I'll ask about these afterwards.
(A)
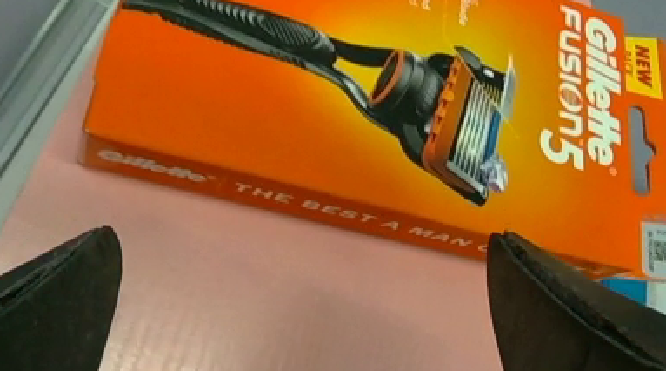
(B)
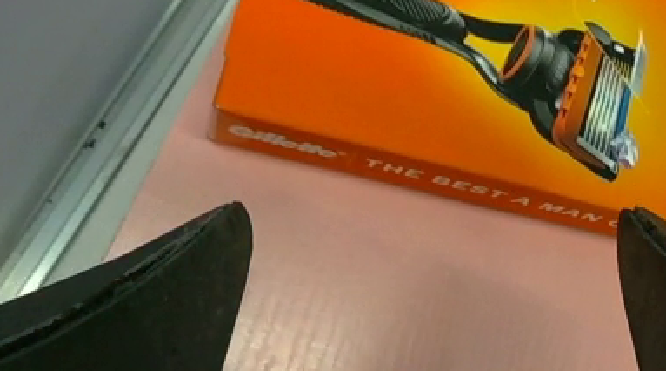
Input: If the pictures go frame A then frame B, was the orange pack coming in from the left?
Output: Yes
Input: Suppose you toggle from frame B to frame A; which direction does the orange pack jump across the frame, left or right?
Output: Left
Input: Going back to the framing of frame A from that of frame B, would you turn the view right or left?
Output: Right
